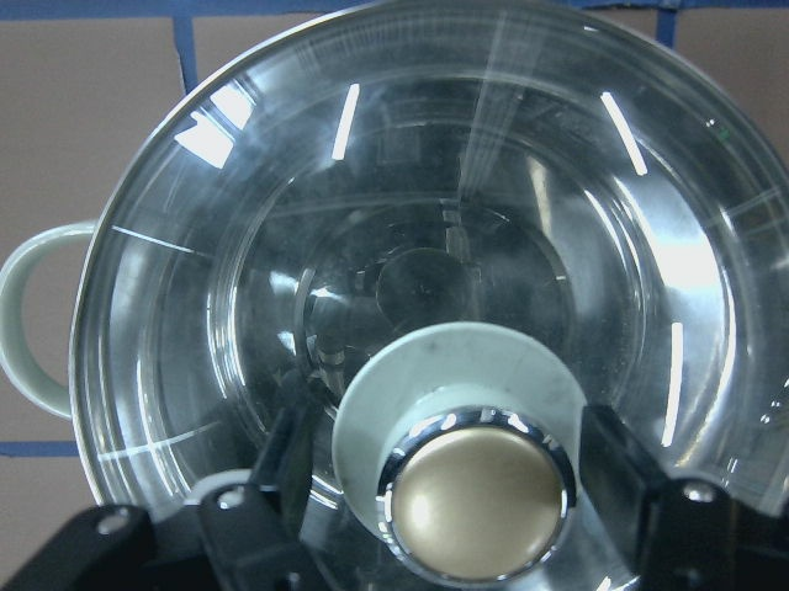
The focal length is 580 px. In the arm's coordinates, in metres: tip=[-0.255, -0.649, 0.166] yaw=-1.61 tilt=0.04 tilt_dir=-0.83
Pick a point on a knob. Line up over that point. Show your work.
Knob: at (477, 498)
Going straight down, the gripper lands at: (446, 433)
Error right in the image ≈ 0.004 m
Error up in the image ≈ 0.001 m
Image right, in the arm's axes = (cos(yaw), sin(yaw)) = (cos(-1.61), sin(-1.61)) = (-0.039, -0.999)
Image up, in the arm's axes = (-sin(yaw), cos(yaw)) = (0.999, -0.039)
Move = error right × image right + error up × image up = 0.004 × (-0.039, -0.999) + 0.001 × (0.999, -0.039) = (0.001, -0.004) m
Goal = tip + move = (-0.255, -0.649) + (0.001, -0.004) = (-0.254, -0.653) m
Length of the move = √(0.001² + (-0.004)²) = 0.004 m
Lined up before moving (within 0.02 m)? 0.004 < 0.02, so yes
